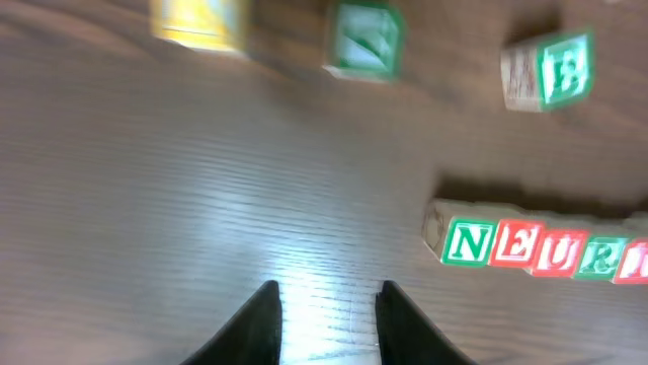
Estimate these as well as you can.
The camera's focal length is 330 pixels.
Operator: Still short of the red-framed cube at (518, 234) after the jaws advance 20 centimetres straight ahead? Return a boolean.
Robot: False
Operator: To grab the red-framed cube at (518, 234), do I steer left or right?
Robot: Right.
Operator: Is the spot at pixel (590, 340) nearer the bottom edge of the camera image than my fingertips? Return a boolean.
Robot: True.
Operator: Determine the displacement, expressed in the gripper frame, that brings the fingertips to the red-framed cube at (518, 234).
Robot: Right by 11.6 centimetres, down by 4.2 centimetres and forward by 9.2 centimetres.
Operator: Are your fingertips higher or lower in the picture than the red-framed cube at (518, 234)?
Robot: Lower.
